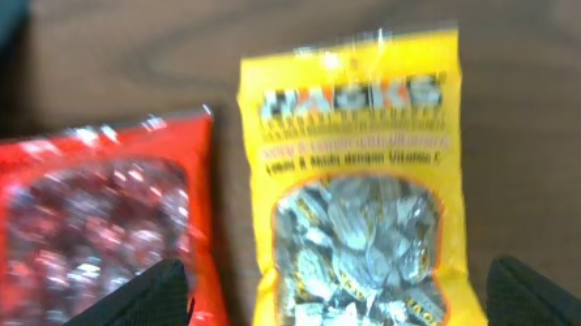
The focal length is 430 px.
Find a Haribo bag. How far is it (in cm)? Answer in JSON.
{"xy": [367, 307], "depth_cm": 17.2}
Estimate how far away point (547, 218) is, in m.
0.21
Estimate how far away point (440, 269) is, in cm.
17.8
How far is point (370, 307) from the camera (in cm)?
17.2
